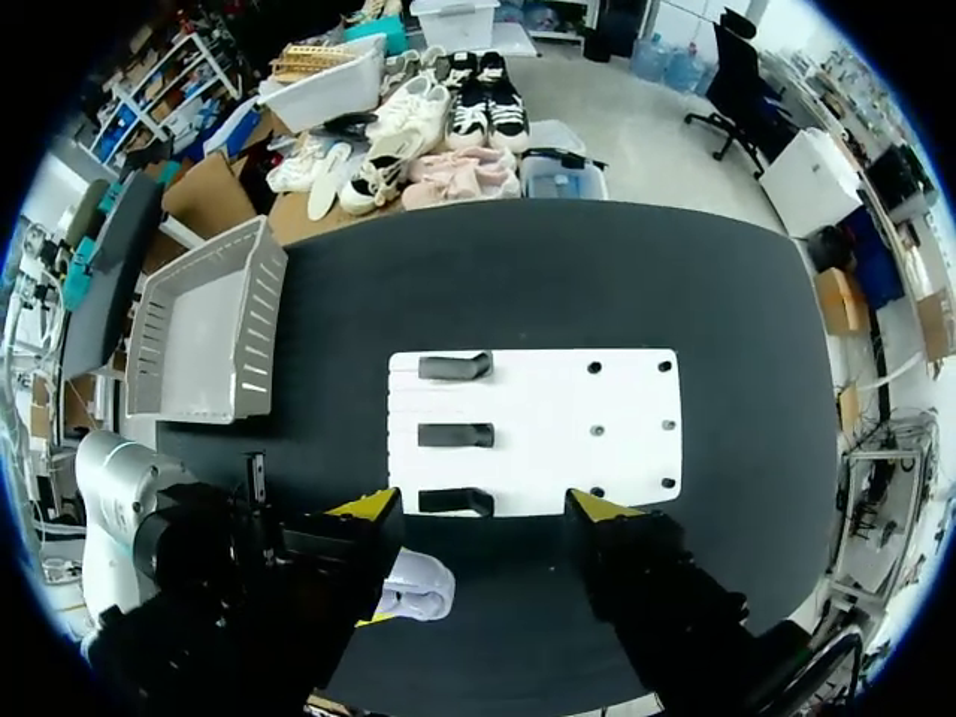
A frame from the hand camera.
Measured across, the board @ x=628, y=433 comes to 0.161 metres.
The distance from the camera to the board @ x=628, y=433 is 0.284 metres.
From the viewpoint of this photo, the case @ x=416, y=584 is 0.122 metres away.
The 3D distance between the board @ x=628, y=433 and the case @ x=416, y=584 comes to 0.241 metres.
